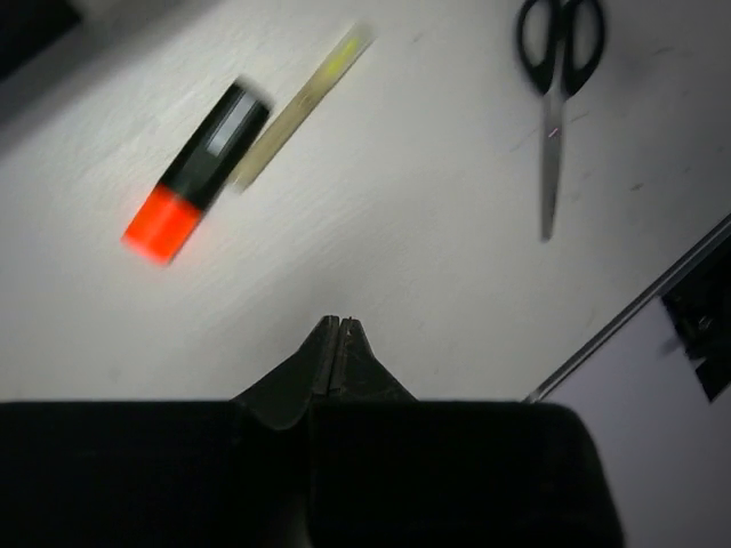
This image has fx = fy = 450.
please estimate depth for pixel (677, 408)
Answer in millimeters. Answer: Around 373 mm.
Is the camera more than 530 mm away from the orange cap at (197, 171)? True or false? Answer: False
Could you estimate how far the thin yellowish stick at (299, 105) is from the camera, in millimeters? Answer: Looks like 247 mm.
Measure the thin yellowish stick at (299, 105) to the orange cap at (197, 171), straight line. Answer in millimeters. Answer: 67 mm or so.
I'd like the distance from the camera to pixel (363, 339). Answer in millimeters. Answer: Estimated at 121 mm.
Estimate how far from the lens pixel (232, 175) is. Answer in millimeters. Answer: 245 mm or so.
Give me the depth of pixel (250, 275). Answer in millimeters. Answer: Maybe 263 mm.
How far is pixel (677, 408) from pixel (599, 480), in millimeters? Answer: The distance is about 435 mm.
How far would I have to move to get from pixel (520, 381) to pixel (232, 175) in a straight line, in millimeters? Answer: ~244 mm
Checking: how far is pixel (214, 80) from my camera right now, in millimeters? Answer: 240 mm, roughly.
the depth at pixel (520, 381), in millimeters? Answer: Approximately 327 mm.
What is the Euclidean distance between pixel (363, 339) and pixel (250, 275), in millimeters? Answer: I get 157 mm.
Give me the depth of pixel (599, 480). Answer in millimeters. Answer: I'd say 31 mm.
